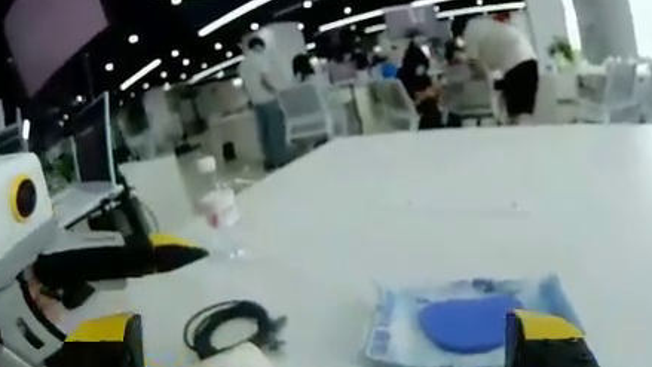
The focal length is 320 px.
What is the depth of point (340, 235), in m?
0.526
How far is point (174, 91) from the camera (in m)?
4.939
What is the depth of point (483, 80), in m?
2.502
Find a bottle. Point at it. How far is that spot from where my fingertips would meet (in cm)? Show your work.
Where the fingertips would meet: pixel (346, 310), depth ≈ 12.8 cm
Bottle: pixel (216, 202), depth ≈ 49.4 cm
Forward = object depth - fingertip depth = 49.4 - 12.8 = 36.6 cm
Right of the fingertips ≈ -18.0 cm
Down from the fingertips ≈ -2.1 cm
Distance = sqrt(forward^2 + right^2 + down^2) = sqrt(36.6^2 + (-18.0)^2 + (-2.1)^2) = 40.8 cm
